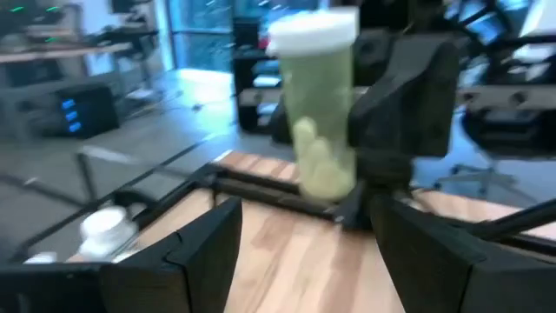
> Under 5 inches from my fingertips to the white cap at (319, 31)?
yes
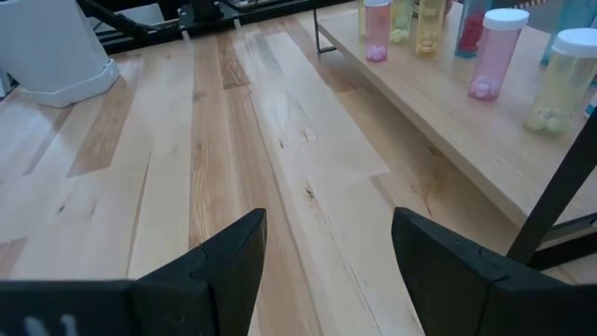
> Under 4.8 inches from my fingertips to the small yellow bottle at (434, 23)?
no
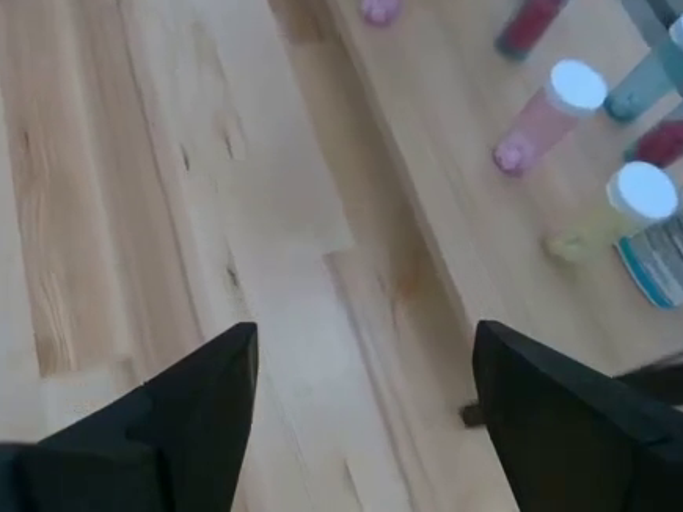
> Under 15 inches from my fingertips to the white cap at (577, 88)?
yes
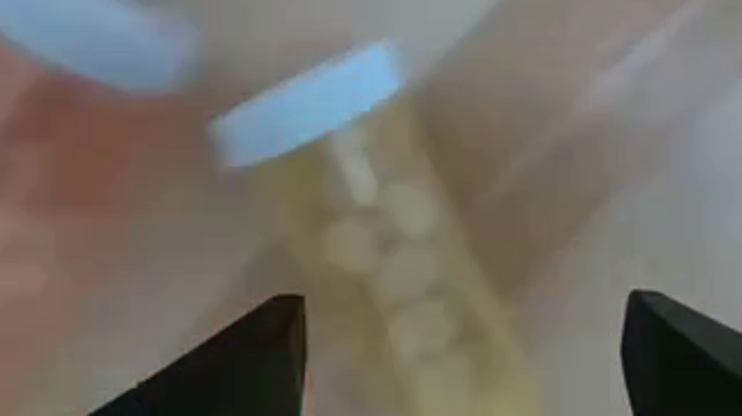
> Under 0.65 inches from my fingertips to the bottle at (324, 135)?
no
